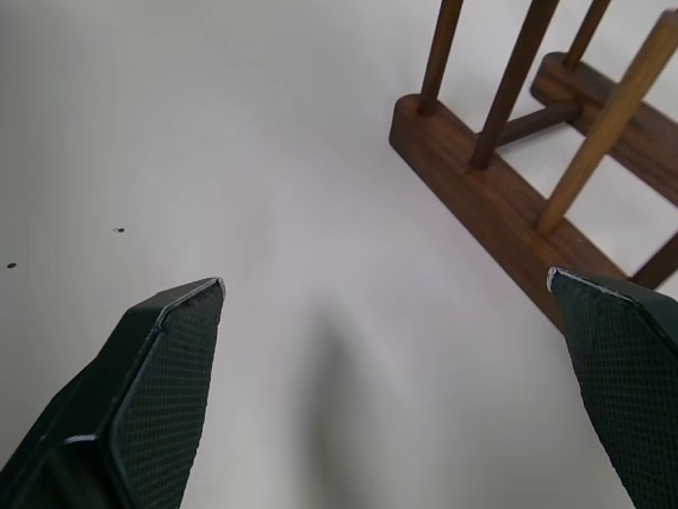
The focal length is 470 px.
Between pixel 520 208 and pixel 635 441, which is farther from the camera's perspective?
pixel 520 208

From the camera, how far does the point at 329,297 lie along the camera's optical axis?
0.593 ft

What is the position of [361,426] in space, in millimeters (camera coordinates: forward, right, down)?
(152, 7, 56)

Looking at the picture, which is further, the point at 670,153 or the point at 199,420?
the point at 670,153

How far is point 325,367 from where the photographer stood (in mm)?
163

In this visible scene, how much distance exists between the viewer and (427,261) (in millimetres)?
198

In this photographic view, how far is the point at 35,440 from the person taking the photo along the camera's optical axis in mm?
56

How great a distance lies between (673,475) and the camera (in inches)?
2.52

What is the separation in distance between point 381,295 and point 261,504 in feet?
0.279

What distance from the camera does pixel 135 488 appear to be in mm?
61

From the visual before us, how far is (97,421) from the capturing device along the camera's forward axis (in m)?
0.057

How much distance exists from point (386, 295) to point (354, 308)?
1.5 cm

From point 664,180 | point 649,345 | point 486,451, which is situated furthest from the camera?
point 664,180

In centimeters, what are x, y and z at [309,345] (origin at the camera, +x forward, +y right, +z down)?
(16.8, -1.1, 3.2)

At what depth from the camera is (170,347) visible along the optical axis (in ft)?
0.240

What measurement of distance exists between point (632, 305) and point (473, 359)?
3.93 inches

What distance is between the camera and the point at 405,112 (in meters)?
0.223

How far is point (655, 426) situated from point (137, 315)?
8.0cm

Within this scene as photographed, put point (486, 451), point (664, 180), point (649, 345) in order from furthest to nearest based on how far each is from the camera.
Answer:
1. point (664, 180)
2. point (486, 451)
3. point (649, 345)

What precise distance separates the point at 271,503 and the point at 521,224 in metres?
0.134

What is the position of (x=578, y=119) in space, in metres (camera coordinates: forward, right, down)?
(0.255, 0.131, -0.074)

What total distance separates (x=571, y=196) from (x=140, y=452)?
0.511 ft

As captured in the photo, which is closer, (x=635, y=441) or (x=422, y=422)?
(x=635, y=441)
